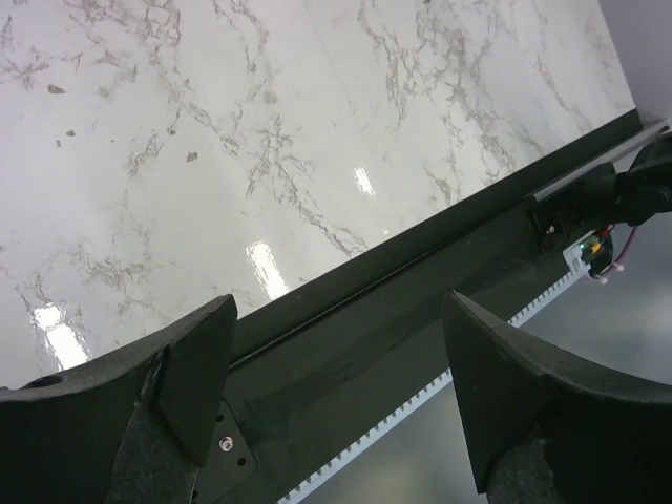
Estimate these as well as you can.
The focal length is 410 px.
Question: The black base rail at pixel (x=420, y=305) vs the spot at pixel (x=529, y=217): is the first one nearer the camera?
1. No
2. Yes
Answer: 2

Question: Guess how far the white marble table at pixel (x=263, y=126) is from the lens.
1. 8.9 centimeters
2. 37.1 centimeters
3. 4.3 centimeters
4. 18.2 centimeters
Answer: 2

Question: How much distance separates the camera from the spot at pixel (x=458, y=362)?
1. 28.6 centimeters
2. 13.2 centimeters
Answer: 2

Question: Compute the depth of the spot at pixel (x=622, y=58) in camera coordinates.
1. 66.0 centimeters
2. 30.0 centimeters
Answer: 1

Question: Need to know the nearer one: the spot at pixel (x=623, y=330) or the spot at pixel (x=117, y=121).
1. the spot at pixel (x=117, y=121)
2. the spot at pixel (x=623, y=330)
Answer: 1

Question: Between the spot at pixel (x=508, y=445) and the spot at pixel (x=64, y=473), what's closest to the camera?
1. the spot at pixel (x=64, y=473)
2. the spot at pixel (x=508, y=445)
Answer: 1

